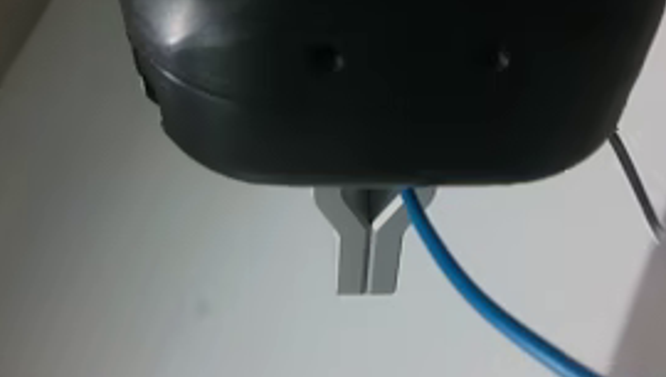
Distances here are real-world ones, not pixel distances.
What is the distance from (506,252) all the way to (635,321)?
0.784 metres

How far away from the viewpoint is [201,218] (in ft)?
4.783

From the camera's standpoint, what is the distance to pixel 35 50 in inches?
86.35

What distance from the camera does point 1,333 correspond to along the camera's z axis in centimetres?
160.6

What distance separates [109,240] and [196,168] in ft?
0.807

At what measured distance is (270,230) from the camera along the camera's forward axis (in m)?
1.337

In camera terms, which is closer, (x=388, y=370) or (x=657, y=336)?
(x=657, y=336)

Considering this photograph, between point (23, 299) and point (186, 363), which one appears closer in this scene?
point (186, 363)

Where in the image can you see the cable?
(538, 351)

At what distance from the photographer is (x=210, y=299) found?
1.329 m

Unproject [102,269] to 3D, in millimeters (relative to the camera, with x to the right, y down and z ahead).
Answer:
(-480, 169, 1537)

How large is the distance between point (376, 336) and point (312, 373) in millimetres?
119

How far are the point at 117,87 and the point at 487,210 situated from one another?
1123 millimetres

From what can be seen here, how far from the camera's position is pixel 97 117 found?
1845mm

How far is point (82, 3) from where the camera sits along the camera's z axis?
2.196 m

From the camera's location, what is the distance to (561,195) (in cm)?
104.2

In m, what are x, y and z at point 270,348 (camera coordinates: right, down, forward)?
(-0.102, 0.261, 1.200)

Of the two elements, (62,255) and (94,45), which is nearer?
(62,255)
